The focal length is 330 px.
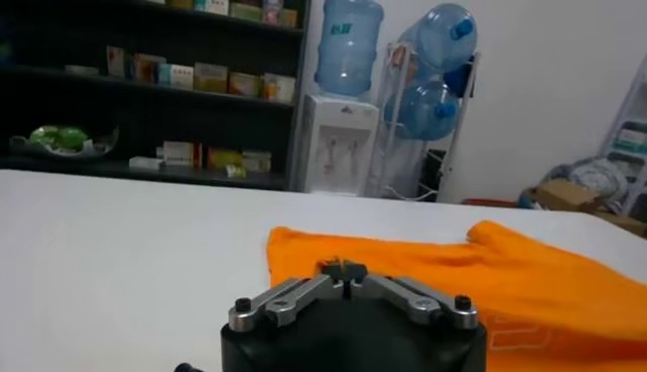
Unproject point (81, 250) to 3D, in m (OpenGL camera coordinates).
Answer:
(-0.278, -0.069, -0.372)

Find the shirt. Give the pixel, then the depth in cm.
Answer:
(566, 274), 47.4 cm

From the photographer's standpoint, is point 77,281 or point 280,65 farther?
point 280,65

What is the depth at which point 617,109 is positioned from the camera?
7.203 feet

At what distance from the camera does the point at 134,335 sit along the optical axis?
0.277 meters

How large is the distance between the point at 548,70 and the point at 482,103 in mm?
455

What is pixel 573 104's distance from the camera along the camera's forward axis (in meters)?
2.123

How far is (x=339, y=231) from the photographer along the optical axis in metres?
0.506

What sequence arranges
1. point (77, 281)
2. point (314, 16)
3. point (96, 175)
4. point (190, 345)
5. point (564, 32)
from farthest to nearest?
1. point (564, 32)
2. point (314, 16)
3. point (96, 175)
4. point (77, 281)
5. point (190, 345)

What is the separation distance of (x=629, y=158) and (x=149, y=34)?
9.724ft

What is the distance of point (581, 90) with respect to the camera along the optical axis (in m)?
2.098

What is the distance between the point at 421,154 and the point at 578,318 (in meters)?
1.714

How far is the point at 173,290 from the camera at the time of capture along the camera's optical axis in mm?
335

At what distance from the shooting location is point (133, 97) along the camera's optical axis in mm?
1600

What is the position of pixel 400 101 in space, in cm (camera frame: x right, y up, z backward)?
(35.9, 42.2, -160.5)

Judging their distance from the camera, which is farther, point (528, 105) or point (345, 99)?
point (528, 105)

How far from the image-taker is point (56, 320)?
0.914 feet

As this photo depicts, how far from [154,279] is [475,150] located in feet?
6.968
